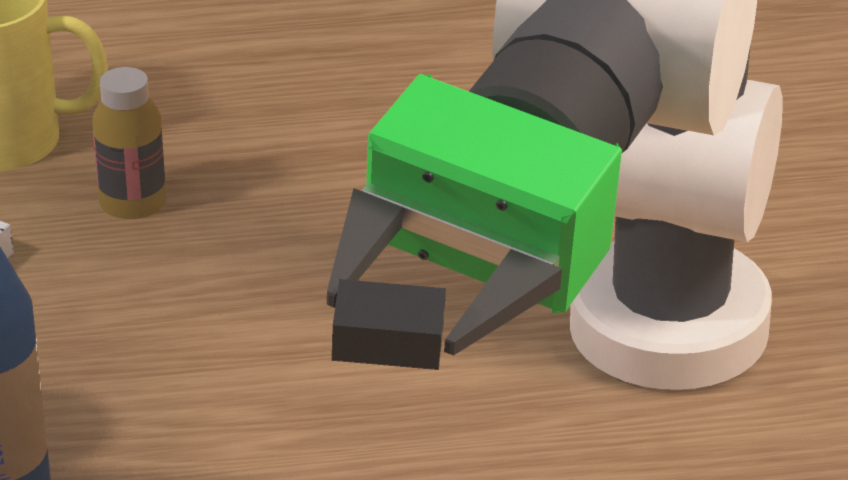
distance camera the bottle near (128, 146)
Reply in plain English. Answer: Roughly 1.81m.
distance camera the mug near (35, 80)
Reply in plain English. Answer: Roughly 1.86m.
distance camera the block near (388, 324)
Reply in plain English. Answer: Roughly 1.13m.
